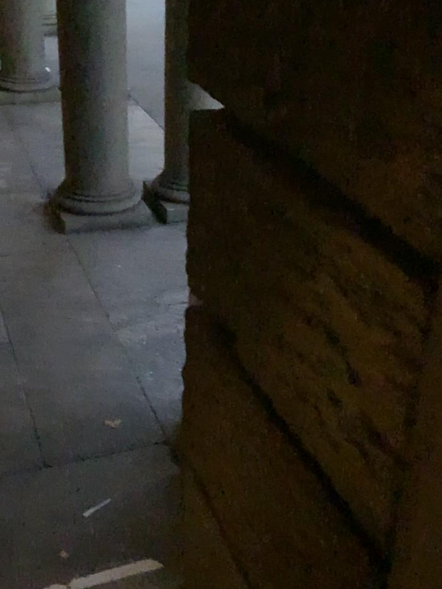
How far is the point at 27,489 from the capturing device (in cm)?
322

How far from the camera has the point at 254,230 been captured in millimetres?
1589

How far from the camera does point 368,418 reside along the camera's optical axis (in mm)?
1255

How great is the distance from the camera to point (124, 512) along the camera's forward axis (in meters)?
3.08

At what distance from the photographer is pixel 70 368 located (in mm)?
3942

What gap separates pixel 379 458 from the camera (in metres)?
1.23

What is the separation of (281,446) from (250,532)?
1.10 ft

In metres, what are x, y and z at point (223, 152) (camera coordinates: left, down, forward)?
(0.00, -0.29, 1.70)

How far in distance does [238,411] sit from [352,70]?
862 mm

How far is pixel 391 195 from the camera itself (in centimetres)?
110

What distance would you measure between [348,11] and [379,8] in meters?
0.08

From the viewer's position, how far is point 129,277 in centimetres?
473

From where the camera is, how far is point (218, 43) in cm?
158

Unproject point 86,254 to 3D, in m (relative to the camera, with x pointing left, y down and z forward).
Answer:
(0.81, -0.24, 4.98)

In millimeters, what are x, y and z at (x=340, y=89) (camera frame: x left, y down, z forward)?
(-173, -295, 1186)
